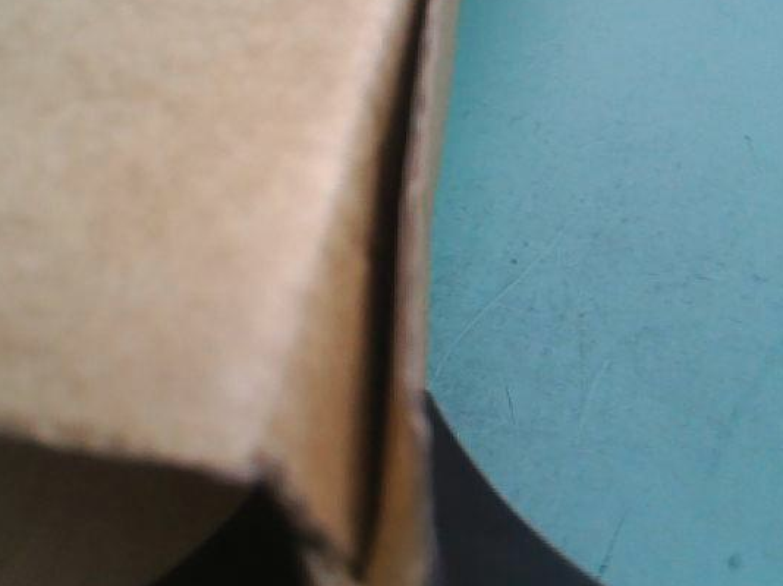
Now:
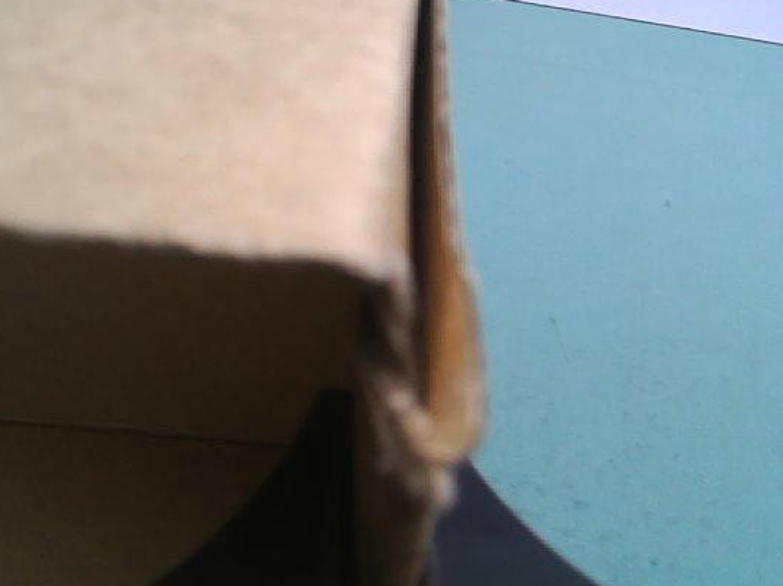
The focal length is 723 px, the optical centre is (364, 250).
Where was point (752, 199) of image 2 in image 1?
out of view
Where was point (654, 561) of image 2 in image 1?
out of view
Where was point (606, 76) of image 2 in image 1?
out of view
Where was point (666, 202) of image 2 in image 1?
out of view
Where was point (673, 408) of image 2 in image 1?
out of view
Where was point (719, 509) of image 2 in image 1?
out of view
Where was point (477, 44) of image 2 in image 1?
out of view
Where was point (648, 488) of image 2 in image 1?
out of view
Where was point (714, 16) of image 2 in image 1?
out of view
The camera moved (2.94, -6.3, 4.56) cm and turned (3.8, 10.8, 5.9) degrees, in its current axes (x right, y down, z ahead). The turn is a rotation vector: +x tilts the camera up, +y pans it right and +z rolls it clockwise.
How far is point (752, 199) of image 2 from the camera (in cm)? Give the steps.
Same point in image 1: out of view, so can't triangulate
Depth ≈ 32.9 cm
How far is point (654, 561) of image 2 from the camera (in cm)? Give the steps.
Same point in image 1: out of view, so can't triangulate
Depth ≈ 22.9 cm
